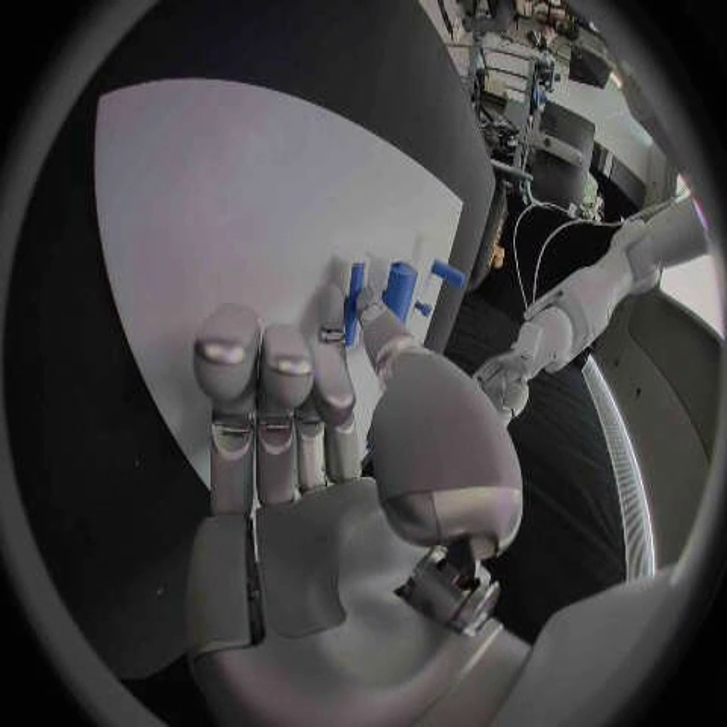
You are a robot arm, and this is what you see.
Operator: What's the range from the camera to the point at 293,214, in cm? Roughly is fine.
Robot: 8 cm
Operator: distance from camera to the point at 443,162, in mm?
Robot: 173 mm
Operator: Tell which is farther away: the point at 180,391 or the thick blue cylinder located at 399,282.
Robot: the thick blue cylinder located at 399,282
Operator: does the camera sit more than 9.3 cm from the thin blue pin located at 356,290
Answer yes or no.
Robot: yes
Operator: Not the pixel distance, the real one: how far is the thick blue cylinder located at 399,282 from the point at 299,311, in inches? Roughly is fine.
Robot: 3 in
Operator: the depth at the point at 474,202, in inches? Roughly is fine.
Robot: 13 in
